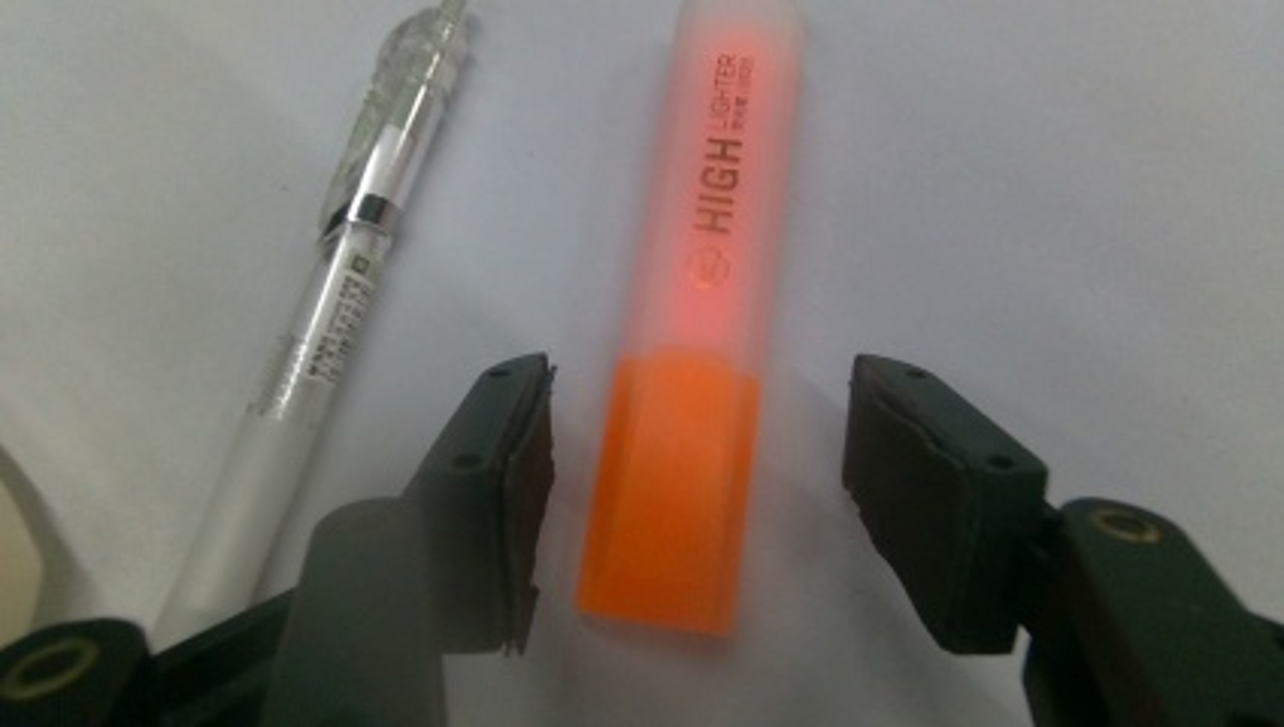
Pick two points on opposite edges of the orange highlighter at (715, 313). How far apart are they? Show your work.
Physical size ≈ 2.3 cm
Opposite edges: (631, 303), (767, 320)
Size in pixels = √((767 - 631)² + (320 - 303)²) = 137 px
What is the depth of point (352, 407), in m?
0.12
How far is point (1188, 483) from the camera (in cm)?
11.1
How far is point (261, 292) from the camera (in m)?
0.12
